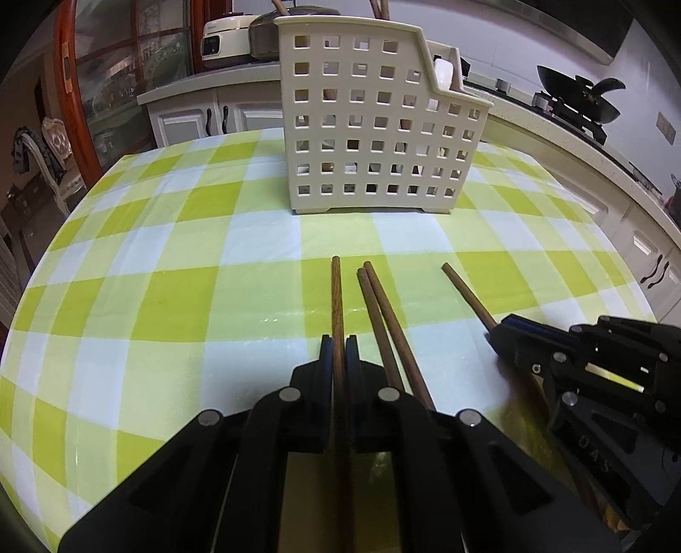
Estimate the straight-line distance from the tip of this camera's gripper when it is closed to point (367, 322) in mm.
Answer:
24

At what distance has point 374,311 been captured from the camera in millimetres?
146

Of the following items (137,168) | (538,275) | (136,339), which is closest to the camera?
(136,339)

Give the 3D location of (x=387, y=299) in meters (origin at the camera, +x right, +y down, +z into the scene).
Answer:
(0.028, 0.011, 0.152)

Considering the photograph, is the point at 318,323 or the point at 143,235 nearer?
the point at 318,323

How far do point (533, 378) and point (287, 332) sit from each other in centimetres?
15.2

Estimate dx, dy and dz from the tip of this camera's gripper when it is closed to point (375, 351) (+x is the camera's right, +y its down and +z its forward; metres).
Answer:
(0.019, 0.002, 0.003)

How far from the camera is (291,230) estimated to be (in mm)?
191

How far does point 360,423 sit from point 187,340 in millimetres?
111

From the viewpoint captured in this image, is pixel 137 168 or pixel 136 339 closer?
pixel 136 339

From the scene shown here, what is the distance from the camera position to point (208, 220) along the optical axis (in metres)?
0.198

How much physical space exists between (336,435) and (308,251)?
11.7cm

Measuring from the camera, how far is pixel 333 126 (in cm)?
14.8

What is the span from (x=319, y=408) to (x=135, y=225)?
0.244 metres

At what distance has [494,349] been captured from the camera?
13.2 cm

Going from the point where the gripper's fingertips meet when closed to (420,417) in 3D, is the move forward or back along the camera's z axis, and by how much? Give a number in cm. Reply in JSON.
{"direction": "back", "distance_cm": 6.3}

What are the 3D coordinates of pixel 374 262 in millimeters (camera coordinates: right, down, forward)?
(23, -12, 174)

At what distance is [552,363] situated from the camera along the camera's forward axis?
0.087m

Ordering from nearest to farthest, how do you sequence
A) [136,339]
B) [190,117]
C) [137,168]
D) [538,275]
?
[136,339]
[538,275]
[137,168]
[190,117]

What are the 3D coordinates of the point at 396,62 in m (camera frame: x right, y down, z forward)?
(0.034, -0.129, 0.113)

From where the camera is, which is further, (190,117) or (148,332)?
(190,117)

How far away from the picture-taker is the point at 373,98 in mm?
133

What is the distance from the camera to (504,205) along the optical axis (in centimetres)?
24.1

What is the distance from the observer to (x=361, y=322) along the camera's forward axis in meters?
0.145

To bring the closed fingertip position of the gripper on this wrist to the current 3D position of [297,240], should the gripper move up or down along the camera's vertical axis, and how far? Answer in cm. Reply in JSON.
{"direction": "up", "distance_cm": 6.3}

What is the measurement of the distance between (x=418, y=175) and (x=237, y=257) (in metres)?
0.145

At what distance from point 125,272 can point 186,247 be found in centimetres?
5.9
